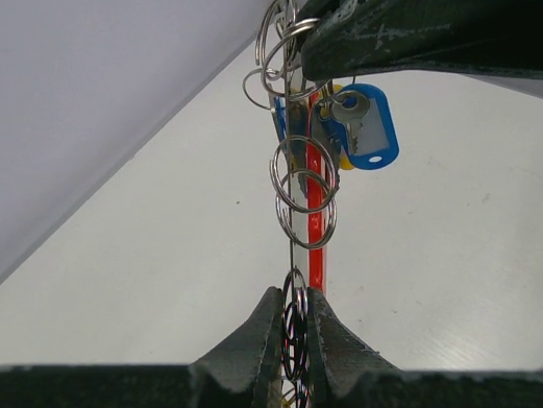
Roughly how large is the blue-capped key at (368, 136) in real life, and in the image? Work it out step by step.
True span ≈ 2.5 cm
Edge pixels: (351, 84), (379, 167)
Span in pixels = sqrt((379 - 351)^2 + (167 - 84)^2) = 88 px
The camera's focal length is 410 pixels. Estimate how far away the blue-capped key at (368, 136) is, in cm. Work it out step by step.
Depth = focal length * true span / span in pixels = 410 * 2.5 / 88 = 11.6 cm
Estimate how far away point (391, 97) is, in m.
0.66
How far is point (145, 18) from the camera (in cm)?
64.6
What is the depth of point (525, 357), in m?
0.43
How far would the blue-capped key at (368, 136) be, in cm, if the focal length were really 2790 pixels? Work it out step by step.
Depth = focal length * true span / span in pixels = 2790 * 2.5 / 88 = 79.3 cm
